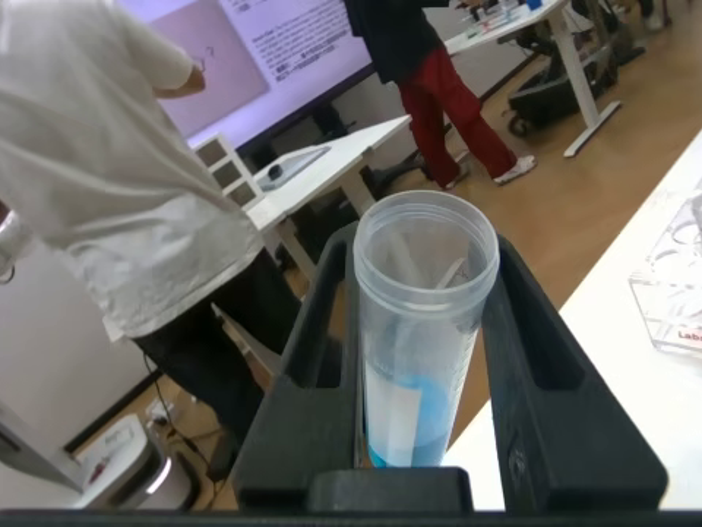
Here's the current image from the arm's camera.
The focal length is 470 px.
Input: Work out how far pixel column 144, row 158 is from pixel column 388, row 174. Use m. Reply in plain English.
Output: Straight-line distance, pixel column 144, row 158 to pixel column 388, row 174: 2.50 meters.
Input: Find the distance between pixel column 206, row 230 and the camera. Use m. Answer in a sentence.
Output: From the viewpoint of this photo, pixel column 206, row 230 is 0.97 meters away.
Input: Determine whether pixel column 492, row 172 or pixel column 146, row 289 is closer to the camera. Answer in a sentence.
Output: Between pixel column 146, row 289 and pixel column 492, row 172, the nearer to the camera turns out to be pixel column 146, row 289.
Input: quick check: pixel column 388, row 174 or pixel column 53, row 404 closer to cam? Answer in a sentence.
Output: Looking at pixel column 388, row 174 and pixel column 53, row 404, what sits nearer the lens is pixel column 53, row 404.
Input: From the camera's point of view, which is nearer: pixel column 144, row 158 or pixel column 356, row 81? Answer in a sentence.
Output: Of pixel column 144, row 158 and pixel column 356, row 81, the one in front from the camera's view is pixel column 144, row 158.
Input: Pixel column 53, row 404 from pixel column 356, row 81, distance? Use m. Answer in a sentence.
Output: The distance separating pixel column 53, row 404 and pixel column 356, row 81 is roughly 2.62 meters.
